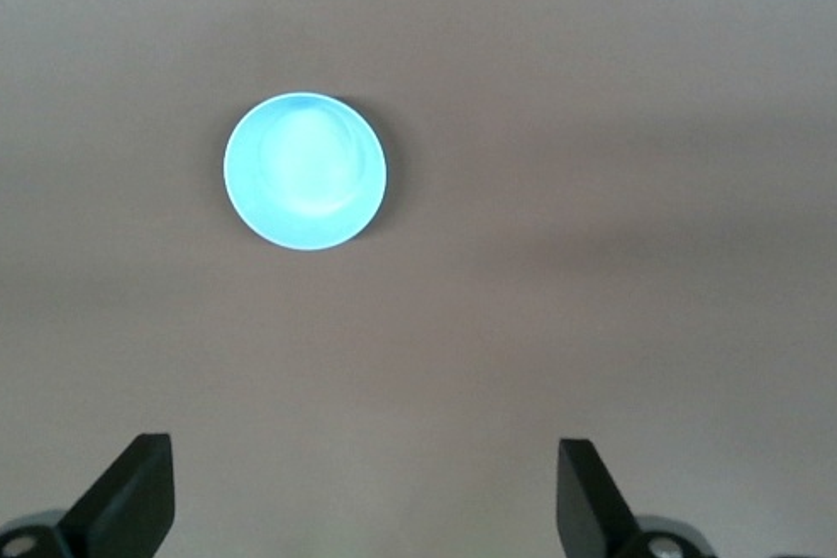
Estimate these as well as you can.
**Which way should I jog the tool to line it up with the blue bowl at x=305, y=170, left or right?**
left

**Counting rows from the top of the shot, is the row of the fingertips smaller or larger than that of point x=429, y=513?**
smaller

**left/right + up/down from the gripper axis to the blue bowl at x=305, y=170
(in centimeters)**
left 7.3 centimeters, up 5.3 centimeters

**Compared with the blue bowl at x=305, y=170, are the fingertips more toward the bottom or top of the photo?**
bottom

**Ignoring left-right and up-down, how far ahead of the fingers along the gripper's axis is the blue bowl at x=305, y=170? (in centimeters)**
37.2 centimeters

